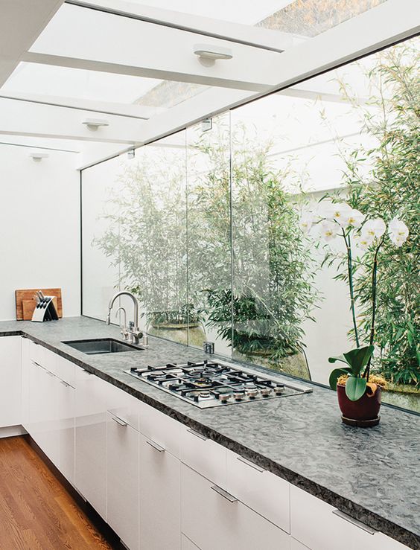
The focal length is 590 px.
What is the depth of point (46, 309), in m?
5.199
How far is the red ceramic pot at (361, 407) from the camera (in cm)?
202.5
